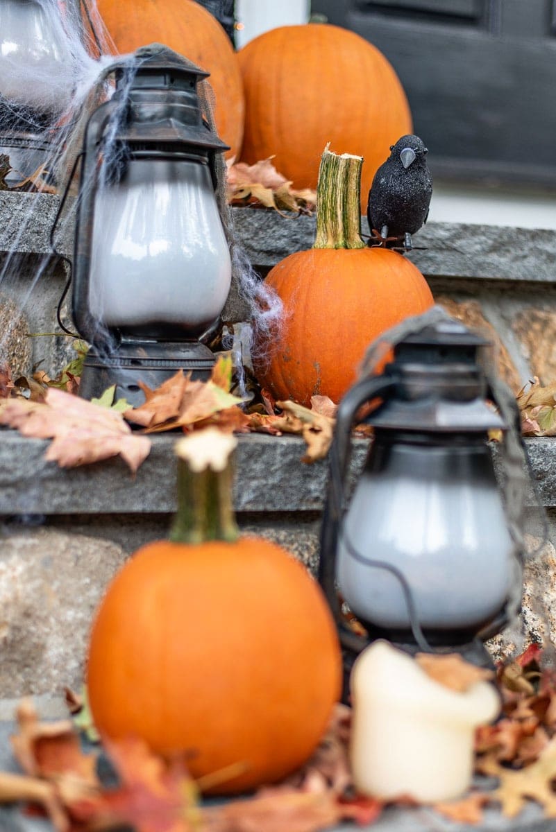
Q: Please tell me the depth of the spot at pixel x=133, y=689 as seen from the camera. (Unit: cm) A rough figure will do.
A: 89 cm.
Q: Which of the two, the black metal lantern seen at x=422, y=504 or the black crow figurine seen at x=400, y=195, is further from the camera?
A: The black crow figurine.
Q: Which one's further back, the spot at pixel x=168, y=152 or the white candle seen at x=413, y=728?
A: The spot at pixel x=168, y=152.
Q: From the viewpoint of this shot, is the orange pumpkin seen at x=214, y=648 under 210 cm away?
A: Yes.
Q: What is the depth value of the spot at pixel x=173, y=410? (Unit: cm) A rough figure will do.
A: 119 cm.
Q: how far is it the orange pumpkin seen at x=214, y=648 to the white candle seen at x=413, y=728
(Unit: cm) A rough figure will do.
A: 14 cm.
Q: Tell me how far into the scene the spot at pixel x=346, y=275 sits, measured from the camera. (Unit: cm) A rough figure will do.
A: 137 cm.
